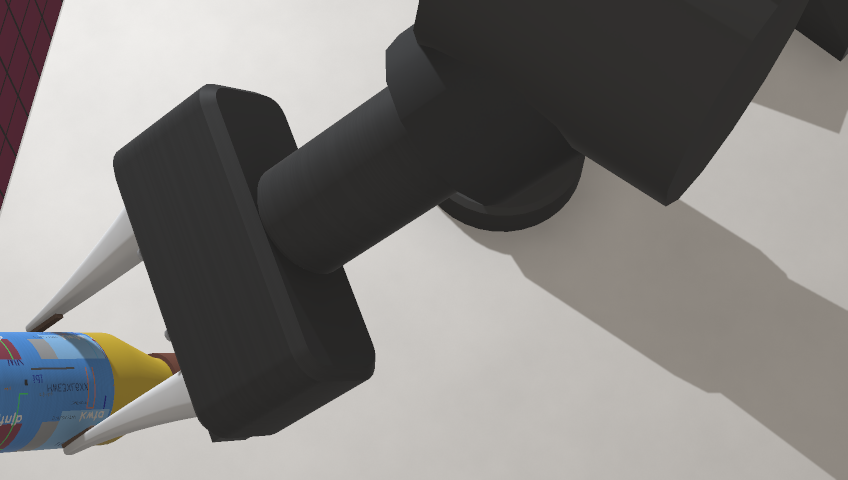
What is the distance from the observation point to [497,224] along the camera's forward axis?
1071 mm

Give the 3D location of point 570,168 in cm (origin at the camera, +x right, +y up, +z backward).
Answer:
(10.0, 4.9, -106.7)

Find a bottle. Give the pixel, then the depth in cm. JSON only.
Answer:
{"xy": [69, 384], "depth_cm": 62.5}

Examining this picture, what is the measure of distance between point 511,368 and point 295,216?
517 mm

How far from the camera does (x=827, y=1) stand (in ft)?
3.615

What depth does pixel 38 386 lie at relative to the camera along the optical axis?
0.612 metres

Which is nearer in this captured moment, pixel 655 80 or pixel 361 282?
pixel 655 80

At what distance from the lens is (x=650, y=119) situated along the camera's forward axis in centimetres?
46.5

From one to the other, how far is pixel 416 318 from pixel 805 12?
1.186 feet

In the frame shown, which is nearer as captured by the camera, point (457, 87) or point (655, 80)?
point (655, 80)

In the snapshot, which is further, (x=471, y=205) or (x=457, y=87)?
(x=471, y=205)

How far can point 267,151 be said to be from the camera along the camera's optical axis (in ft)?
1.920

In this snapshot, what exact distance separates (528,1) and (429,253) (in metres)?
0.615

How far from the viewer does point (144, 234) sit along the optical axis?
587 mm

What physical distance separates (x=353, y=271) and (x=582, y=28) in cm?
62.2

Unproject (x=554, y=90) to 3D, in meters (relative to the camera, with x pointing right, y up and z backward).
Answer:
(0.040, 0.046, -0.480)

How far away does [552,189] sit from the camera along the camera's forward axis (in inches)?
41.76

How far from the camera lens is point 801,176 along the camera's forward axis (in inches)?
43.50
